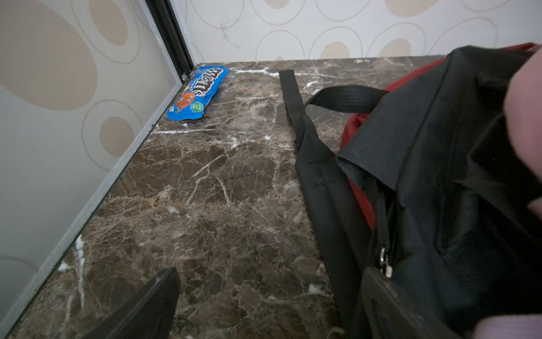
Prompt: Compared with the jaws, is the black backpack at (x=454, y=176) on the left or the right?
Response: Right.

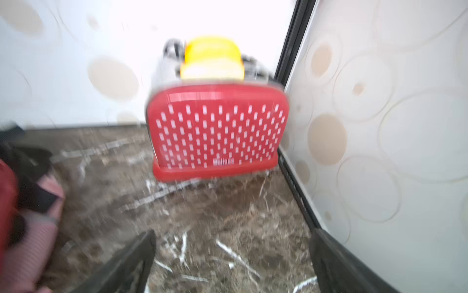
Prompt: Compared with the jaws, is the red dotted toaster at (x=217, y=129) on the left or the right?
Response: Left.

